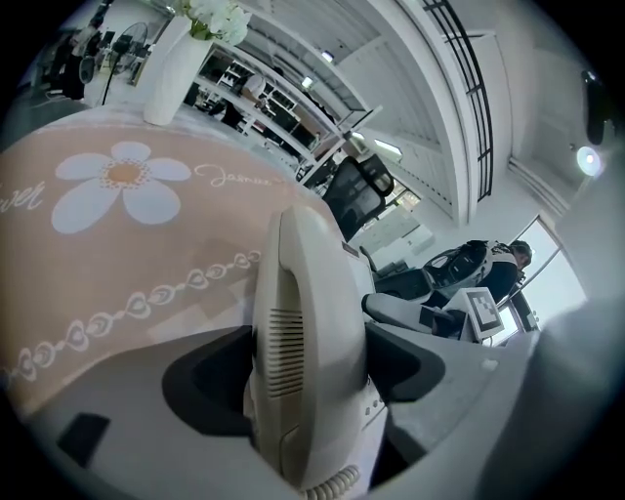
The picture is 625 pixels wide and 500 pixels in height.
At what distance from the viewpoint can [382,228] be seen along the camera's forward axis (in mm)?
3494

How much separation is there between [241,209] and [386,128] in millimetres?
4323

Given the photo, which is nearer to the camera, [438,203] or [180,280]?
[180,280]

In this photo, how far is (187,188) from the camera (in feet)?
0.47

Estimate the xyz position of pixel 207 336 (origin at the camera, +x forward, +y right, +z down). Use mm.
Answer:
(71, -62, 50)

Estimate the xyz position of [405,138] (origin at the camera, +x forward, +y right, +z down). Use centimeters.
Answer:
(225.5, 192.1, -233.3)

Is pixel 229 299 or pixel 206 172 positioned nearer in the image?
pixel 229 299

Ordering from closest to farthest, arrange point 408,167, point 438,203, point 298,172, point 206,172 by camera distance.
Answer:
point 206,172
point 298,172
point 438,203
point 408,167

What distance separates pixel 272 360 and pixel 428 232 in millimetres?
3703

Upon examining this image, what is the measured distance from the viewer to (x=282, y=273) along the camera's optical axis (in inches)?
3.78

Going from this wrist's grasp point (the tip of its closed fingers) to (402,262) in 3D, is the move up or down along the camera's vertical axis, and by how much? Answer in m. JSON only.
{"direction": "down", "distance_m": 0.154}

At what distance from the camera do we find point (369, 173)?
899 mm

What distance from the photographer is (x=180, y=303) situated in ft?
0.28

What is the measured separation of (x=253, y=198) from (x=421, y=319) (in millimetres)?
278

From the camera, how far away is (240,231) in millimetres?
171

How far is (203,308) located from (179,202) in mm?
119

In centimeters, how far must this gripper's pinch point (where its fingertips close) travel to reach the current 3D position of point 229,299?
8.1

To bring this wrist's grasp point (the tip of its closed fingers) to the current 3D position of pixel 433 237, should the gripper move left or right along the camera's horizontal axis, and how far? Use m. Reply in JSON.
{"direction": "right", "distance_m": 2.661}

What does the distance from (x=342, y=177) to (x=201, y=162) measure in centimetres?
85.5

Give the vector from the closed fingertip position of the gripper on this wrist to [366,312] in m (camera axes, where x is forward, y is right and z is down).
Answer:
(0.029, 0.048, 0.008)

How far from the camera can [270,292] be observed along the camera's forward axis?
0.09 metres

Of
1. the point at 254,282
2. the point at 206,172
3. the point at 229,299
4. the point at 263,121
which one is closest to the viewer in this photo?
the point at 229,299

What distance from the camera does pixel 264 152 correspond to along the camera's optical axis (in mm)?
1654

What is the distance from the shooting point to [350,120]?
12.736ft

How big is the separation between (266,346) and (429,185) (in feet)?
15.49

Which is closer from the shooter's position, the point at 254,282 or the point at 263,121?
the point at 254,282

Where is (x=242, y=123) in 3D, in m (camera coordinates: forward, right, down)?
(3.164, -1.930, -3.655)
